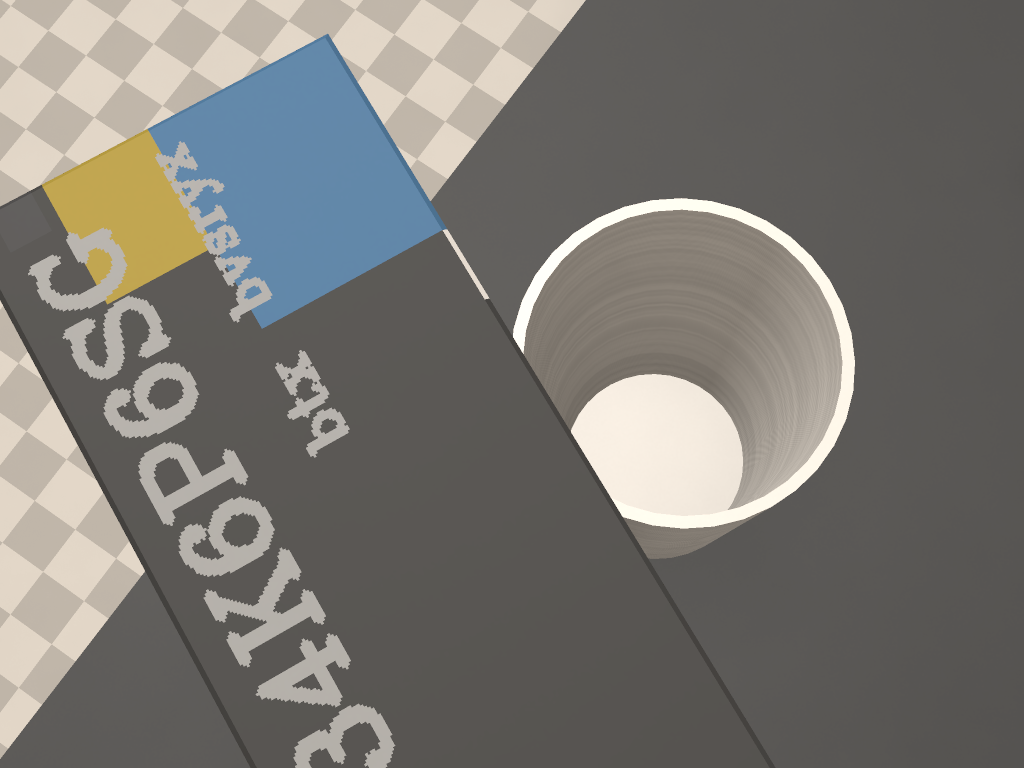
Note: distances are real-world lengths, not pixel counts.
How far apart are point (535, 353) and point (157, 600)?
0.489 feet

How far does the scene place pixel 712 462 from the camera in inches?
21.88

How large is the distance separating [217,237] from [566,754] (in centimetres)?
8.8

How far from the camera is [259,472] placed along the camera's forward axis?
262mm

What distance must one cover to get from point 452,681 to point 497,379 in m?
0.04

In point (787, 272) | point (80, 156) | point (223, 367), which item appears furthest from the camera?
point (80, 156)

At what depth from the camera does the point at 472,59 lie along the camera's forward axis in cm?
123.4

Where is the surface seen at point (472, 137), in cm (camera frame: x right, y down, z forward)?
(-2.5, -15.8, 121.9)

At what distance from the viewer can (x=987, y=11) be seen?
1.964 feet

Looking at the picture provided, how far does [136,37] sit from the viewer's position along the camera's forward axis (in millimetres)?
1240

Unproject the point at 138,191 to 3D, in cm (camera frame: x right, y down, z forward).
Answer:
(-5.4, -2.8, 27.3)

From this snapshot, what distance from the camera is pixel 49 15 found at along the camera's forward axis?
4.083ft

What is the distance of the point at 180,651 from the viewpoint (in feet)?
1.79

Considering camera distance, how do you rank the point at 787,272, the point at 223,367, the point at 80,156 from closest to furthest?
the point at 223,367 → the point at 787,272 → the point at 80,156

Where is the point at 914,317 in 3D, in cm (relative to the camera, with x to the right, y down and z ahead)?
(12.1, -2.0, 57.2)

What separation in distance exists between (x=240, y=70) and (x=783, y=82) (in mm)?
700

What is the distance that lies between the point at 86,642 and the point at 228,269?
906 millimetres

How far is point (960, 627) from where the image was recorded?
0.55 metres

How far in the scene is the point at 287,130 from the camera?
0.904 ft

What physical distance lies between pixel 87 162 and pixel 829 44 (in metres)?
0.37

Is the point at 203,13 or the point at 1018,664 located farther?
the point at 203,13

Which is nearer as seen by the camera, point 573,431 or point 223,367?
point 223,367

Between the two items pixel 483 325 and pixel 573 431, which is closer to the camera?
pixel 483 325
